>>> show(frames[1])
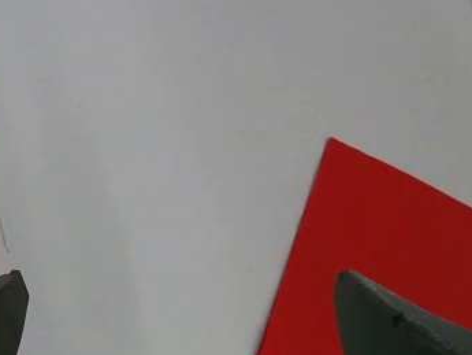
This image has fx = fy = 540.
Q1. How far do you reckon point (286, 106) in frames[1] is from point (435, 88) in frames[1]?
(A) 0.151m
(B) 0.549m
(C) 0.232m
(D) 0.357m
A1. (A)

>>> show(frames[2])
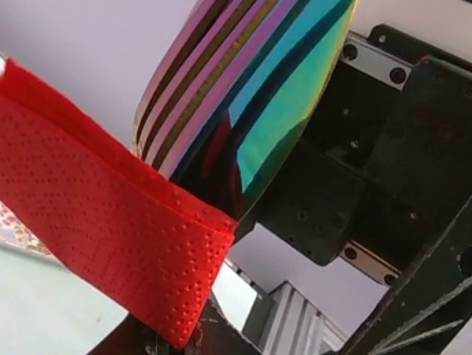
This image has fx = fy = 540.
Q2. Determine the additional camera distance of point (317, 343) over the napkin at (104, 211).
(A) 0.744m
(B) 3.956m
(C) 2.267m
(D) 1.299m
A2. (A)

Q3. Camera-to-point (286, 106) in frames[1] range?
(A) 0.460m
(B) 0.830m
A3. (A)

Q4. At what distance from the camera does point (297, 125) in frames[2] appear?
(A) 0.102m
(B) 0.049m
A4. (A)

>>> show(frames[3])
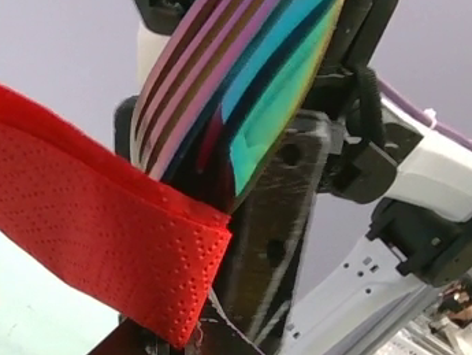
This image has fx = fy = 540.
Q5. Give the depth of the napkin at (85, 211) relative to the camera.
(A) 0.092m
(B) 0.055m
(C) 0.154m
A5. (A)

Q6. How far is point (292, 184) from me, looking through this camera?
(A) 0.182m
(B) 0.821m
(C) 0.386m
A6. (A)

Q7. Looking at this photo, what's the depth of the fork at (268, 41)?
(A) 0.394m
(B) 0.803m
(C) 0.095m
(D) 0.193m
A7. (C)

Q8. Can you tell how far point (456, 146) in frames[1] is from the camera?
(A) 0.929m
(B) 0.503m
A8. (B)

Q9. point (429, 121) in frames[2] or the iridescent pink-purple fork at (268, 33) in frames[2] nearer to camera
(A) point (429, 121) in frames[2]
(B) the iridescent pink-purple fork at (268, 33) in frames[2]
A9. (B)

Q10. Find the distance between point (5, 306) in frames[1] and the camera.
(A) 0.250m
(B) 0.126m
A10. (B)

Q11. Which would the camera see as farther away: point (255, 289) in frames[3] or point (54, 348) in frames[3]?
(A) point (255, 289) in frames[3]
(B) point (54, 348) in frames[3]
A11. (B)

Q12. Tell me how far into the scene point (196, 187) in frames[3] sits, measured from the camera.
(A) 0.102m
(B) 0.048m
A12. (A)

